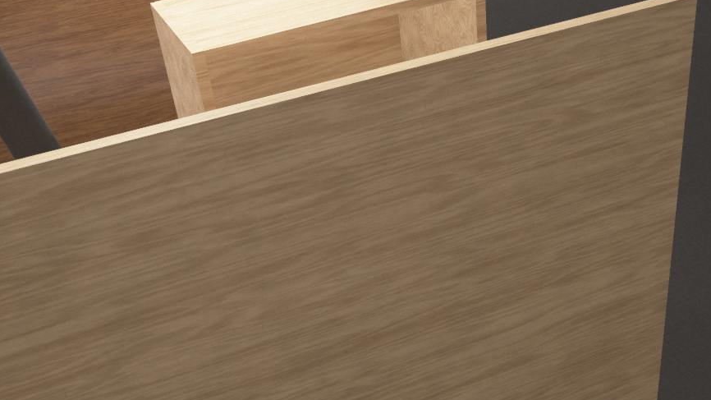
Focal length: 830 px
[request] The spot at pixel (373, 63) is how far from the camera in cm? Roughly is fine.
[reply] 157 centimetres
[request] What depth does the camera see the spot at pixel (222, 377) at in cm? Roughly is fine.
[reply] 91 centimetres
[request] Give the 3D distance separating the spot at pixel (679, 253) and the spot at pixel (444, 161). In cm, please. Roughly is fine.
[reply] 186 centimetres
